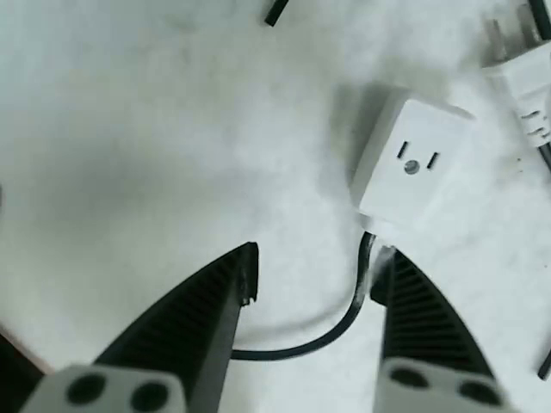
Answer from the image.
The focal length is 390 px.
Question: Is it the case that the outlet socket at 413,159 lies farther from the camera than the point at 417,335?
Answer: Yep.

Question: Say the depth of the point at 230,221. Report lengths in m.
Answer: The camera is separated from the point at 230,221 by 0.173 m.

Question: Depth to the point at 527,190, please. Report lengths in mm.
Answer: In this image, the depth of the point at 527,190 is roughly 171 mm.

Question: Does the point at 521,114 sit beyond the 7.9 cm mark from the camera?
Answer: Yep.

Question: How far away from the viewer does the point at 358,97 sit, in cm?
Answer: The camera sees the point at 358,97 at a depth of 15.9 cm.

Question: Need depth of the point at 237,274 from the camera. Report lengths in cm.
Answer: In this image, the depth of the point at 237,274 is roughly 11.9 cm.

